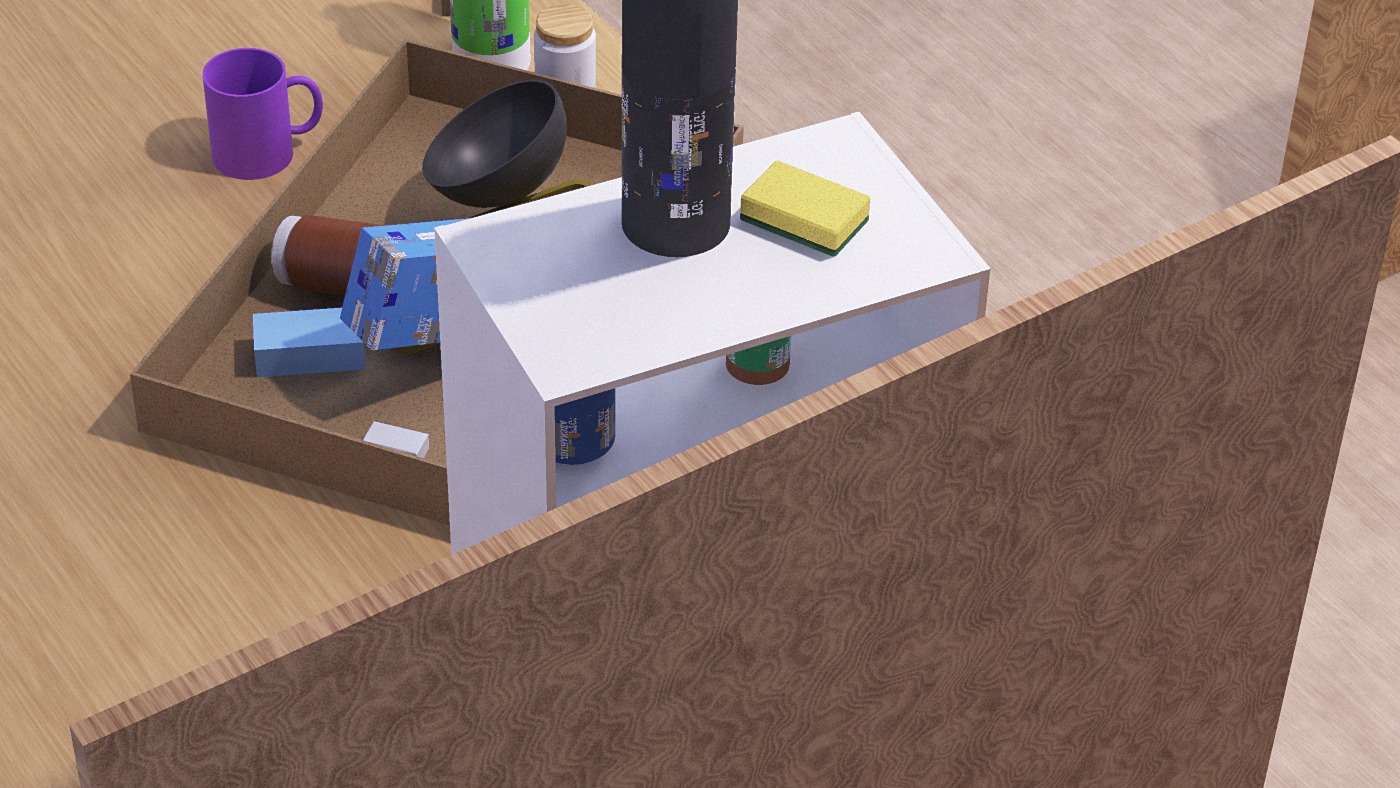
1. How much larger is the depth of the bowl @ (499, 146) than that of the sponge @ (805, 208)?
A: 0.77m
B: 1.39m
A
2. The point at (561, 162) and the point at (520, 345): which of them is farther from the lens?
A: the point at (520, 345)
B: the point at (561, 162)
B
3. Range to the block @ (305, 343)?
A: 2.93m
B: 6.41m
A
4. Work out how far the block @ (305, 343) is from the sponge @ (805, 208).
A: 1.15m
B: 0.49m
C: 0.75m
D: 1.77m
C
